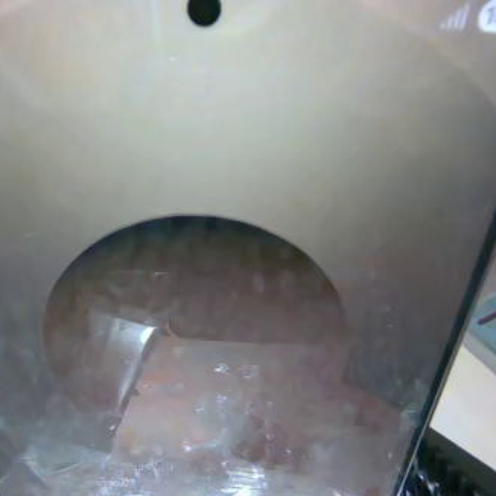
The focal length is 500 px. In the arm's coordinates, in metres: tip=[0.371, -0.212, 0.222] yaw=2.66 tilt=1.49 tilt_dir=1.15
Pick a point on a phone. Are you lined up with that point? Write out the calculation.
Phone: at (207, 175)
Where the gripper would land if it went straight down: (190, 449)
Error right in the picture: about 0.032 m
Error up in the picture: about 0.011 m
Picture right, in the arm's axes = (cos(yaw), sin(yaw)) = (cos(2.66), sin(2.66)) = (-0.886, 0.463)
Picture up, in the arm's axes = (-sin(yaw), cos(yaw)) = (-0.463, -0.886)
Move = error right * picture right + error up * picture up = 0.032 * (-0.886, 0.463) + 0.011 * (-0.463, -0.886) = (-0.033, 0.005) m
New position = tip + move = (0.371, -0.212) + (-0.033, 0.005) = (0.338, -0.207) m
Length of the move = sqrt((-0.033)^2 + 0.005^2) = 0.033 m
Lined up (within 0.02 m)? 0.033 >= 0.02, so no
